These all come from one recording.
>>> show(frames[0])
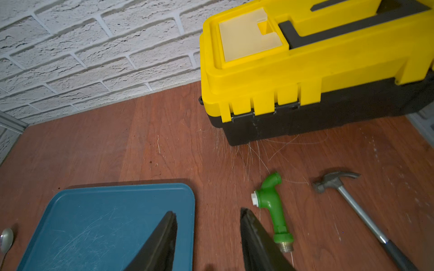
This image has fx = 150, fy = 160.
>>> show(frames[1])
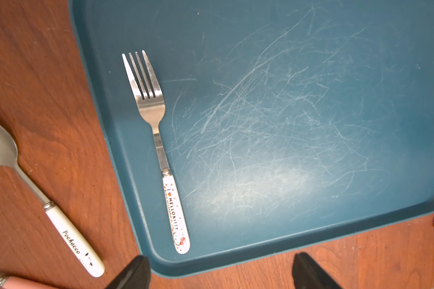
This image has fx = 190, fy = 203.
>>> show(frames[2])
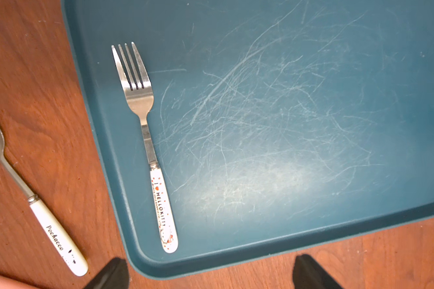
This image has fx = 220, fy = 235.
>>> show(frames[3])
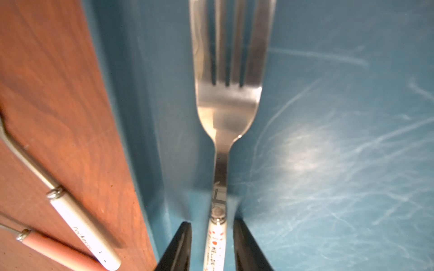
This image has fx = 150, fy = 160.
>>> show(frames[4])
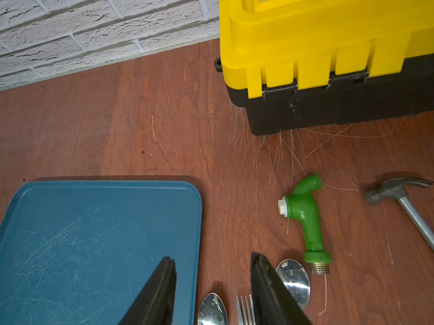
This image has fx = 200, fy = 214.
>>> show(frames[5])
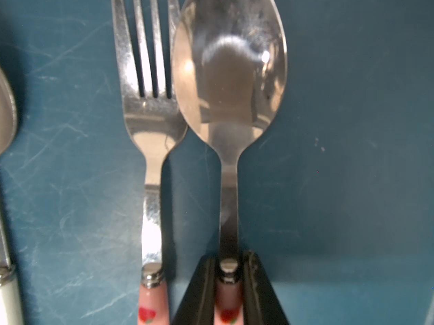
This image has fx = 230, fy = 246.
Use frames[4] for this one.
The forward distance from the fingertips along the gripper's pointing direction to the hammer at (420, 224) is 98 millimetres.
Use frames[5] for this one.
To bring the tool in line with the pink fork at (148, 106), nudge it left.
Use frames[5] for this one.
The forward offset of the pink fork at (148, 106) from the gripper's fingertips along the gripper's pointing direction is 16 millimetres.
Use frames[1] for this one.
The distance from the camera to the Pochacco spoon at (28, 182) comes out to 167 millimetres.
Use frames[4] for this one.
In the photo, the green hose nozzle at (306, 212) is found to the right of the gripper.
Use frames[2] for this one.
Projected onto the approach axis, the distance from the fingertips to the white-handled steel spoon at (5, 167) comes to 92 millimetres.
